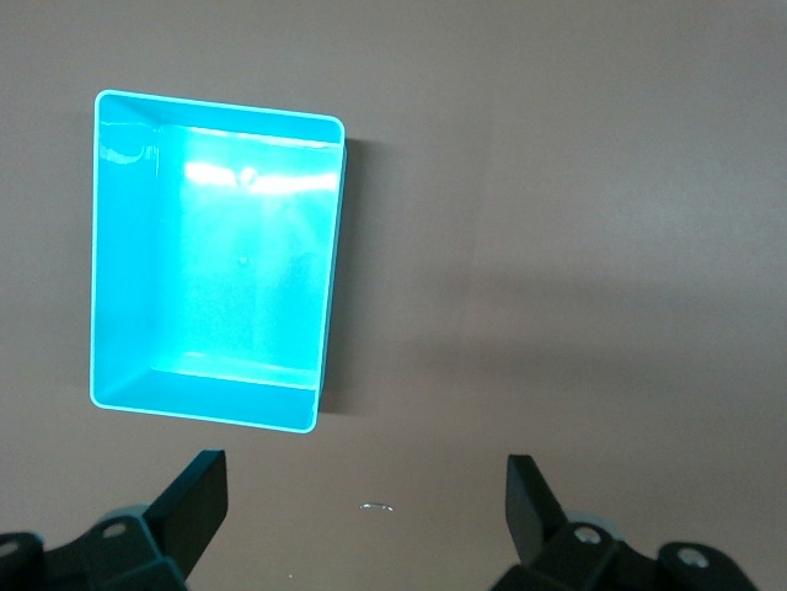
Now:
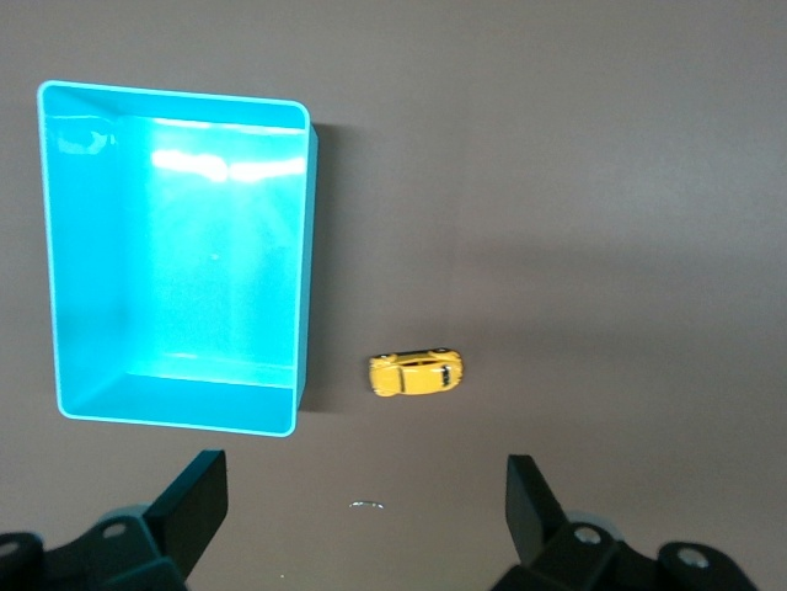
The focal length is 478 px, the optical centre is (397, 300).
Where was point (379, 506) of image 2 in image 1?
[388, 509]
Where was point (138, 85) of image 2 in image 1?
[180, 97]
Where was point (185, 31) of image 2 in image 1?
[227, 49]
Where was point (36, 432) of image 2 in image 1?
[60, 425]
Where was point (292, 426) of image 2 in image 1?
[312, 424]
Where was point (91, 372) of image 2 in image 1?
[121, 366]
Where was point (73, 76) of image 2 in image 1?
[120, 87]
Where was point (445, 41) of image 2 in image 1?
[470, 67]
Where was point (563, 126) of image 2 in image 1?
[578, 149]
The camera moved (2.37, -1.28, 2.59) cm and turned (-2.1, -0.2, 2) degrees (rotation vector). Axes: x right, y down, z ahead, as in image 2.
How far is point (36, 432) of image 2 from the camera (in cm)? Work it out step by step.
In image 1: (60, 425)
Lens distortion: small
Without the rotation = (60, 425) rotated by (2.1, 0.2, -2) degrees = (70, 418)
Shift in x = 70 - 36 = 34 px
Pixels from centre = 70 - 397 = -327 px
Depth = (focal length * move right - pixels from centre * move ahead) / shift = (478 * 2.37 - (-327) * 2.59) / 34 = (1132.86 - (-846.93)) / 34 = 1979.79 / 34 = 58.2 cm
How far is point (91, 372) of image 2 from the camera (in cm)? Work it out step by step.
In image 1: (121, 366)
Lens distortion: small
Without the rotation = (121, 366) rotated by (2.1, 0.2, -2) degrees = (127, 358)
Shift in x = 127 - 91 = 36 px
Pixels from centre = 127 - 397 = -270 px
Depth = (focal length * move right - pixels from centre * move ahead) / shift = (478 * 2.37 - (-270) * 2.59) / 36 = (1132.86 - (-699.3)) / 36 = 1832.16 / 36 = 50.9 cm
